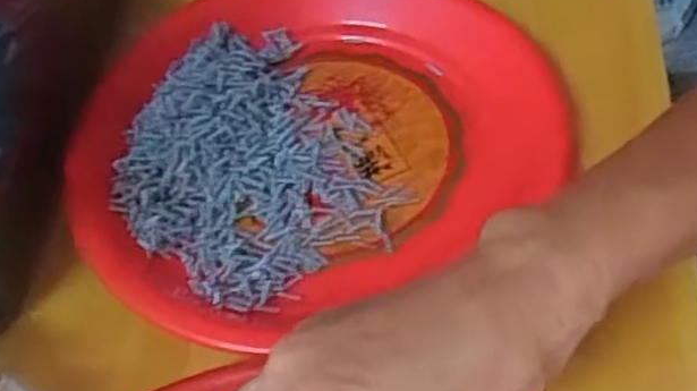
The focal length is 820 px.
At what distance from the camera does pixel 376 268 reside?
1.206 feet

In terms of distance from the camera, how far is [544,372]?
25.0 centimetres

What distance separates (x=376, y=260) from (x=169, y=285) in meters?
0.092

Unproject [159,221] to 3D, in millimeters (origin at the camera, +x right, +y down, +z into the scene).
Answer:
(-87, 12, 382)

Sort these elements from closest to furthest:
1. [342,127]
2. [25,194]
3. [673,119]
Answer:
1. [673,119]
2. [25,194]
3. [342,127]

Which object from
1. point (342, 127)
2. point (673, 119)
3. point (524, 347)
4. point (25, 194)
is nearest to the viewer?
point (524, 347)

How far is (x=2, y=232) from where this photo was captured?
1.168ft

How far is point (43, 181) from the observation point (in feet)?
1.209

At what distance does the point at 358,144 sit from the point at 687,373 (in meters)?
0.184

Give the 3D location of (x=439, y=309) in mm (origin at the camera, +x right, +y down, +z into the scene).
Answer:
(28, 36, 255)

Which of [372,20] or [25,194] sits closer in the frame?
[25,194]

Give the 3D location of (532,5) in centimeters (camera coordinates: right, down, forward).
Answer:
(10.1, -10.5, 45.3)

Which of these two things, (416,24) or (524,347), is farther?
(416,24)

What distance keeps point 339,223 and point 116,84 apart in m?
0.140

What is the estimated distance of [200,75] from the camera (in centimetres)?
42.5

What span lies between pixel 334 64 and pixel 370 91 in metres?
0.027

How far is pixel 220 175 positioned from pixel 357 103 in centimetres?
8.4

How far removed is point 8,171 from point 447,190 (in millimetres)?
194

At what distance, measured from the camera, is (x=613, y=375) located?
0.319 metres

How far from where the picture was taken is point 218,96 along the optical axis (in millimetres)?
417

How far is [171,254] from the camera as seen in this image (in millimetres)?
379

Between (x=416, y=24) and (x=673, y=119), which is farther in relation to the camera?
(x=416, y=24)

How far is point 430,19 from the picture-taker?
44.4 cm
